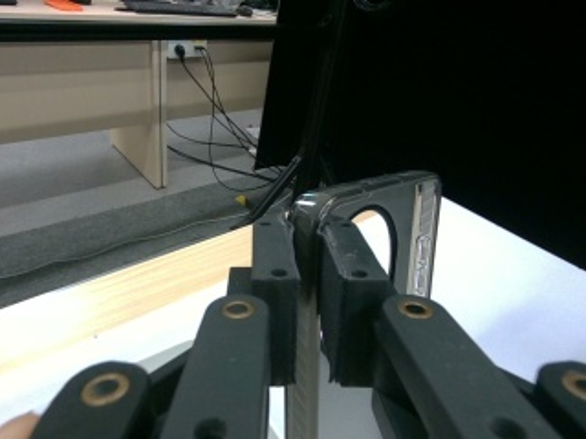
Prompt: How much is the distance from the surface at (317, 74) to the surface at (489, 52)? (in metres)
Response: That's roughly 0.600 metres.

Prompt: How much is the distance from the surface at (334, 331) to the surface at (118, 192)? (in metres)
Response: That's roughly 1.876 metres.

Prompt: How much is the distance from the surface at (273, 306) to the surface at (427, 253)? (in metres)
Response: That's roughly 0.114 metres.

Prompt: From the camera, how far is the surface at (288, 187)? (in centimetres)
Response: I'd estimate 185.9 centimetres.

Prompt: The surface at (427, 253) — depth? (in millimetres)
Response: Roughly 176 millimetres from the viewpoint.

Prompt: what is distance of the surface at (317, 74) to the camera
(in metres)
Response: Looks like 1.494 metres.

